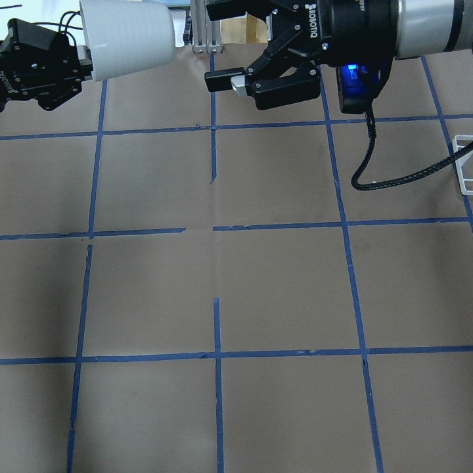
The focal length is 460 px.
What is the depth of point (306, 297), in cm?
82.1
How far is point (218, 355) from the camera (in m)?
0.785
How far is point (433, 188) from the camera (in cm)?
89.8
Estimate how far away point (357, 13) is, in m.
0.390
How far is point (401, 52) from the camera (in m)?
0.411
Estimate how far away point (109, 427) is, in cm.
74.5
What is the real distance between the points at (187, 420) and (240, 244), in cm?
32.3
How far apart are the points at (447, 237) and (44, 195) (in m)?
0.790
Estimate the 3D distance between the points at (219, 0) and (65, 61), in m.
0.164
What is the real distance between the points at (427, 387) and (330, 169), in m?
0.432
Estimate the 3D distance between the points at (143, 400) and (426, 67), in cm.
91.3
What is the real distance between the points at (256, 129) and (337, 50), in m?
0.571
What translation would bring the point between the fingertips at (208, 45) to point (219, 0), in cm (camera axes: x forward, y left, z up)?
0.5, -1.1, 4.6
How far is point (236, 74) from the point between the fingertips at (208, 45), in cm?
5.8
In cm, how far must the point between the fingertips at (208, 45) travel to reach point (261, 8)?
6.2
